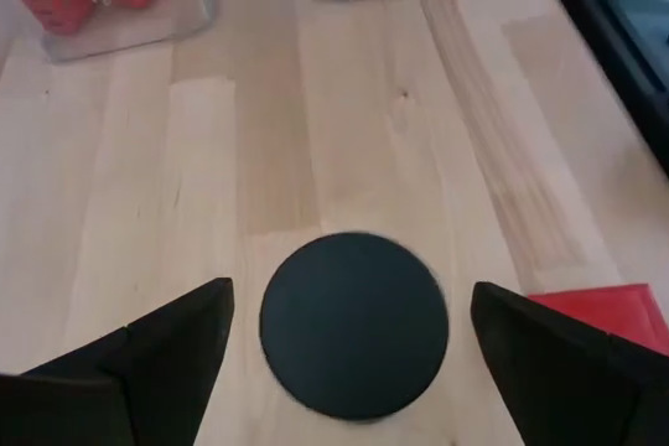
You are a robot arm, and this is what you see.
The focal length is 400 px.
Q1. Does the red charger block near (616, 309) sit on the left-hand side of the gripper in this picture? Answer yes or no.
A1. no

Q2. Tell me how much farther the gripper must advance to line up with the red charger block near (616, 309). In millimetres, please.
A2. Roughly 52 millimetres.

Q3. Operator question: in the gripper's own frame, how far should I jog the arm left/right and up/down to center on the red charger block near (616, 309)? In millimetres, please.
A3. Right by 120 millimetres; down by 36 millimetres.

